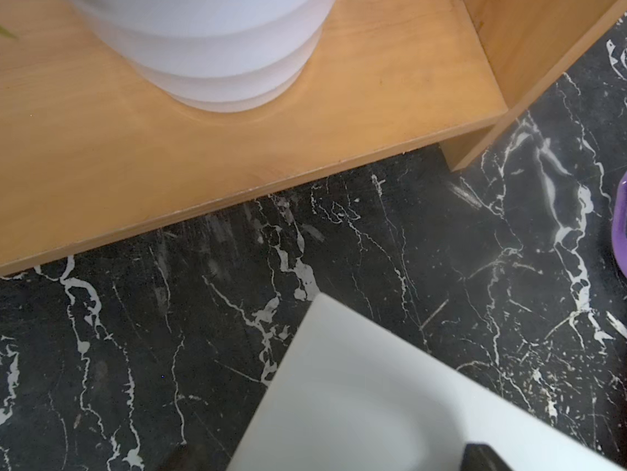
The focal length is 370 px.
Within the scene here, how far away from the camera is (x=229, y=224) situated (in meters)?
0.241

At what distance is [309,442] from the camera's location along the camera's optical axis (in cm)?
8.6

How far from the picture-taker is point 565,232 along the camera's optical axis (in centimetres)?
24.9

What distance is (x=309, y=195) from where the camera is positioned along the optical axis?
0.248 meters

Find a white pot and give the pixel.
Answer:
[208, 19]

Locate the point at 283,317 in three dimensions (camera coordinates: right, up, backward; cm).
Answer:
(-1.8, -4.8, -23.0)

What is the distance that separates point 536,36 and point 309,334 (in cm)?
16.7

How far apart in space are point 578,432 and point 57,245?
30.6cm

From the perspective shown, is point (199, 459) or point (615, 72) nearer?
point (199, 459)

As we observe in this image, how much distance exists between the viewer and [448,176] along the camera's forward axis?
0.833ft

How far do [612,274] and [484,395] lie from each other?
228mm

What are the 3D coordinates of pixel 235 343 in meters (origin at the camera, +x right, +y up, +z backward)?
(-0.047, -0.062, -0.226)

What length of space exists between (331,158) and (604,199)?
0.217 m

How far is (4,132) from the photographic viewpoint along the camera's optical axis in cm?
16.9

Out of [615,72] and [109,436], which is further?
[615,72]

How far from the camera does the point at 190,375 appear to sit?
222 mm

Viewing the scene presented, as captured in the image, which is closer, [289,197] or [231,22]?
[231,22]

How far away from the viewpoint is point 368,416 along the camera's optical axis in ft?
0.286
